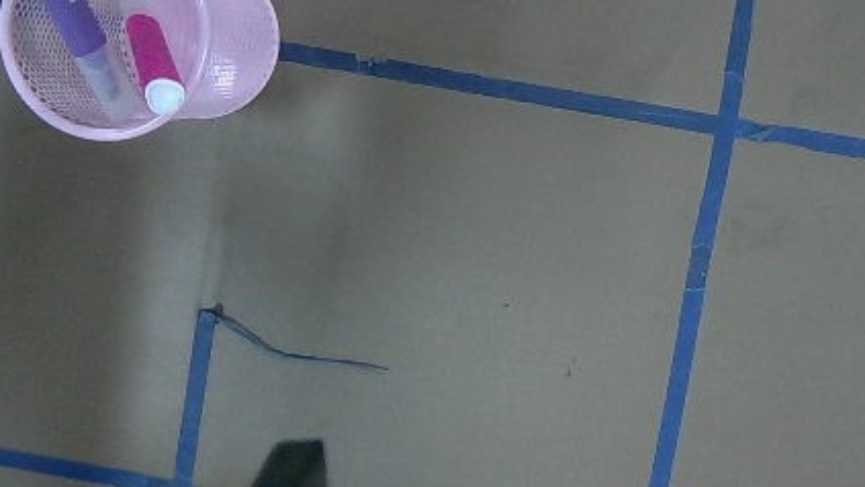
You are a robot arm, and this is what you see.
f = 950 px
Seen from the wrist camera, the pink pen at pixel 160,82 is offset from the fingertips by 163 millimetres to the left.
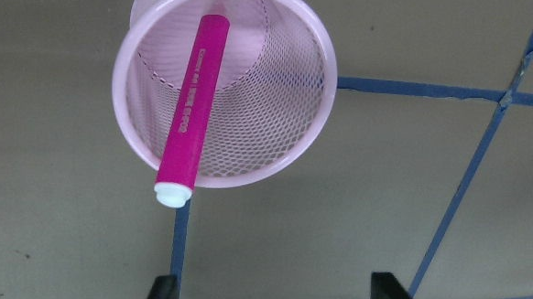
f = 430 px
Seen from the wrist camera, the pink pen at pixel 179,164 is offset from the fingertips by 36 millimetres to the left.
